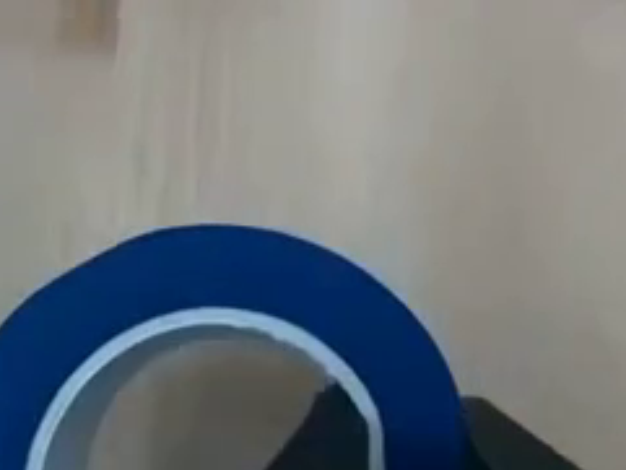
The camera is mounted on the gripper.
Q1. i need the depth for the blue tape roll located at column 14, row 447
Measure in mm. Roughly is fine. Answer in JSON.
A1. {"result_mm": 92}

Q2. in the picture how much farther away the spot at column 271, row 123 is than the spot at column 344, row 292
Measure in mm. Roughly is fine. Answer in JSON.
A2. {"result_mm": 47}

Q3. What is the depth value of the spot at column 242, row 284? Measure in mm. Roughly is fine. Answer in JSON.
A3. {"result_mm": 97}

